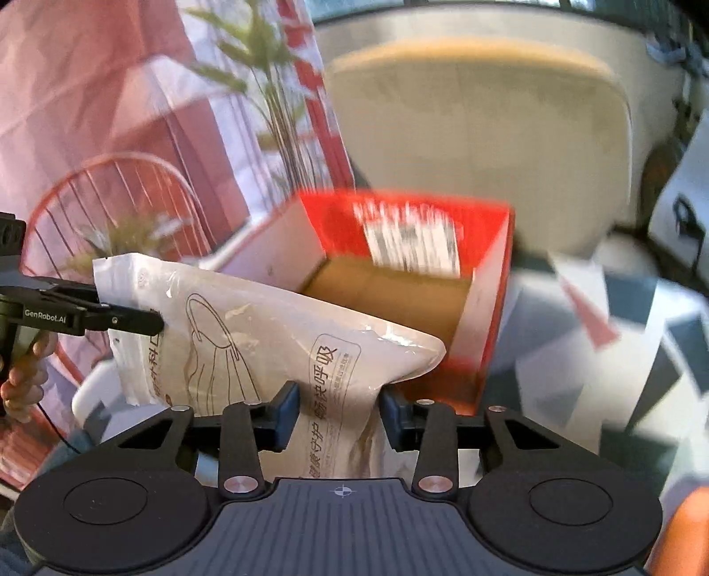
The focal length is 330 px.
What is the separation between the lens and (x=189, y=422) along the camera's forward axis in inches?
3.08

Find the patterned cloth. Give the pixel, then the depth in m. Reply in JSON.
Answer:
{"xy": [621, 319], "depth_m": 0.325}

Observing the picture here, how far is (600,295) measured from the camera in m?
0.363

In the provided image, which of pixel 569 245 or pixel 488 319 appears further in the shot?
pixel 569 245

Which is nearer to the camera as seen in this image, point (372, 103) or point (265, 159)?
point (372, 103)

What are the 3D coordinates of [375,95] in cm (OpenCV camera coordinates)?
(4.7, -27.2, 35.5)

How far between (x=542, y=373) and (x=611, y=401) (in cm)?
9.5

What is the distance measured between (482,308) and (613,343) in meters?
0.221

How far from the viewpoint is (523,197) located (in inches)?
15.24

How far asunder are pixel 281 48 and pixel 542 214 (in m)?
0.703

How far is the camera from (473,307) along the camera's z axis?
32.8cm

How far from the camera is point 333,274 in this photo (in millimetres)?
500

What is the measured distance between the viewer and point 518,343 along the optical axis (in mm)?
353

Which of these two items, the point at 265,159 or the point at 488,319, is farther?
the point at 265,159

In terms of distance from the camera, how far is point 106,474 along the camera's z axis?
0.164ft

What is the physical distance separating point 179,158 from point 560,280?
699 mm

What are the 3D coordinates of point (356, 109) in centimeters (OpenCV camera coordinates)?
(2.4, -27.7, 39.7)

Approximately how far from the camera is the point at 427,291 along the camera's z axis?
16.80 inches
